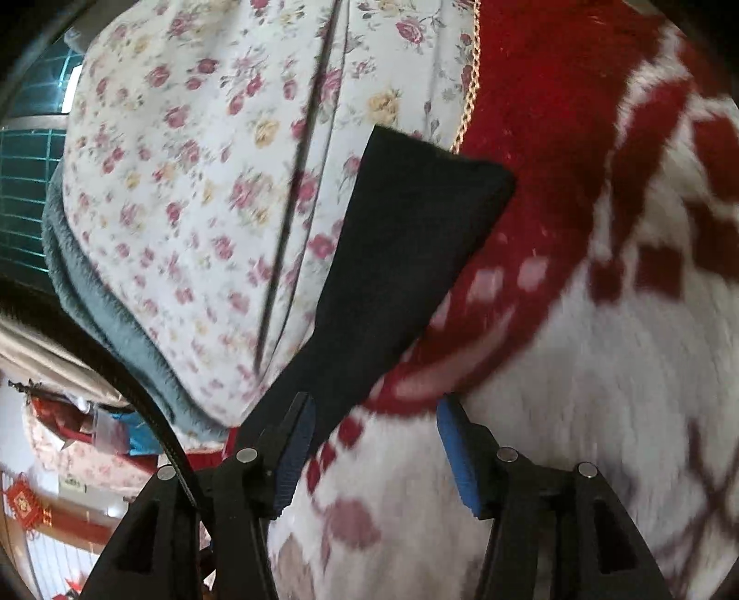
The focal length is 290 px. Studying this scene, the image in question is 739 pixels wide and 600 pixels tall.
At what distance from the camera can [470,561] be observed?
0.265ft

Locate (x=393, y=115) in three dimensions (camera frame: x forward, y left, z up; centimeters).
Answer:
(14.7, -1.5, 13.9)

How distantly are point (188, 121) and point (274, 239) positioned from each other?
7.05 inches

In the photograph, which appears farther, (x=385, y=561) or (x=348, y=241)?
(x=348, y=241)

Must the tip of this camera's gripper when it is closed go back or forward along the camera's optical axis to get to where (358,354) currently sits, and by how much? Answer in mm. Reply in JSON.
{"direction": "forward", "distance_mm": 60}

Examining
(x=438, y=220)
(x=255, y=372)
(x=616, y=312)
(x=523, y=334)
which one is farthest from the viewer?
(x=255, y=372)

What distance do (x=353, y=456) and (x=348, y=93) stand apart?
237 mm

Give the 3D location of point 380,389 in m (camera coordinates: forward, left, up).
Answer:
(0.173, -0.006, -0.037)

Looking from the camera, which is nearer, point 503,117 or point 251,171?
point 503,117

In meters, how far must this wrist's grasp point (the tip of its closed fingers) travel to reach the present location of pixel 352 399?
0.06

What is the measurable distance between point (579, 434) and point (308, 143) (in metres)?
0.23

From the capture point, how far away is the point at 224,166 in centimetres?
20.5

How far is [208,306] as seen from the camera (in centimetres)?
30.5

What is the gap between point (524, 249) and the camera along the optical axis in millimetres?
119

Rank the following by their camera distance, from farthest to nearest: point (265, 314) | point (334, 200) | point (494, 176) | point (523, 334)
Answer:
point (265, 314) → point (334, 200) → point (494, 176) → point (523, 334)

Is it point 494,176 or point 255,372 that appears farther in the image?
point 255,372

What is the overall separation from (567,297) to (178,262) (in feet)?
1.26

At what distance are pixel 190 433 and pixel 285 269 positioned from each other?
0.63 m

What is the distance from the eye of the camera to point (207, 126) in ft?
0.63

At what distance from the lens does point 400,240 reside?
17.1cm

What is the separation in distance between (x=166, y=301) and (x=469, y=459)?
42.9 centimetres

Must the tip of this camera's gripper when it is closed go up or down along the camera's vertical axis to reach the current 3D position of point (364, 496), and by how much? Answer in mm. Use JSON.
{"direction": "down", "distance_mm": 60}

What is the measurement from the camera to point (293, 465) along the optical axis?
3.31 inches

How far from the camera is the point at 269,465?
74 mm

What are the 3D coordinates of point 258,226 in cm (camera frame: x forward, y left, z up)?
(22.1, 9.7, 8.8)

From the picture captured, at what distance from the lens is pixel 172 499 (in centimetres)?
5.3

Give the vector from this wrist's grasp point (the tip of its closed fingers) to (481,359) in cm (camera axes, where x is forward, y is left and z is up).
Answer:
(-0.9, -4.8, 2.3)
